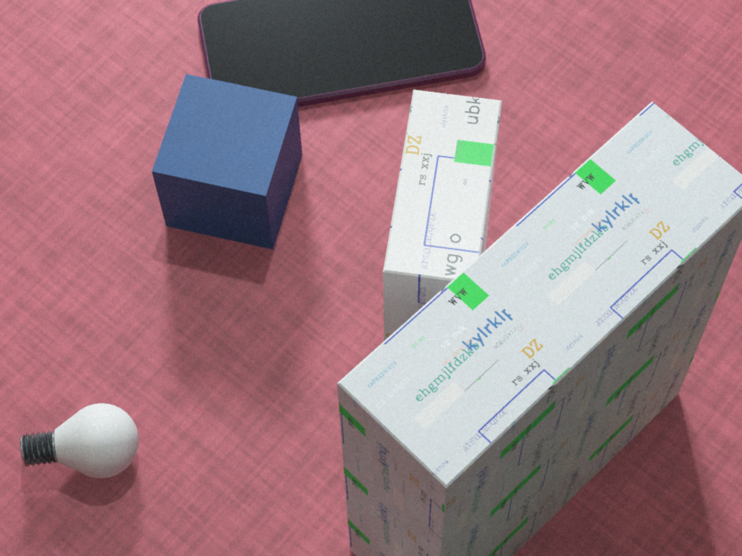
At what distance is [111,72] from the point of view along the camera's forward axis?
3.127 feet

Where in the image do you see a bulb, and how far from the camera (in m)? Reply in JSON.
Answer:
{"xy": [86, 442], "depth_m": 0.819}

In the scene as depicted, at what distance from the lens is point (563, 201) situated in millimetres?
669

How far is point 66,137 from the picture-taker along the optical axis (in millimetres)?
935

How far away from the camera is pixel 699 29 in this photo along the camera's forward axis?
3.153ft

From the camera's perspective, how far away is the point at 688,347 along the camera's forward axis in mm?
793

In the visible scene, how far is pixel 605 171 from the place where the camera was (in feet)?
2.21

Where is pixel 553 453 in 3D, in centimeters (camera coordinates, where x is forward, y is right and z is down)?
(72.6, 7.8, 7.5)

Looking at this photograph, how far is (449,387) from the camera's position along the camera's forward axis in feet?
2.08

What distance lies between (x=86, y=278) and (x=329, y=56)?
0.607ft

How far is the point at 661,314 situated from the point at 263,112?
10.58 inches

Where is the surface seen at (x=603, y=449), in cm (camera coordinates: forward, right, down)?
(81.0, 11.1, 8.2)

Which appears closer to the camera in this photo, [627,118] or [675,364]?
[675,364]

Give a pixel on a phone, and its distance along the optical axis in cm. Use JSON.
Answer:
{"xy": [339, 45], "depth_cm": 94.9}

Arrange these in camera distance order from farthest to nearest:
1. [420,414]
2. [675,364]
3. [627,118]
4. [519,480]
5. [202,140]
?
[627,118], [202,140], [675,364], [519,480], [420,414]

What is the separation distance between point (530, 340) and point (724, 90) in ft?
1.16

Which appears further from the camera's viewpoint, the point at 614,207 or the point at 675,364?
the point at 675,364

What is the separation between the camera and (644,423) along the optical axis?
0.85 metres

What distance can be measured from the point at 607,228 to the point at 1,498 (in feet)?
1.17
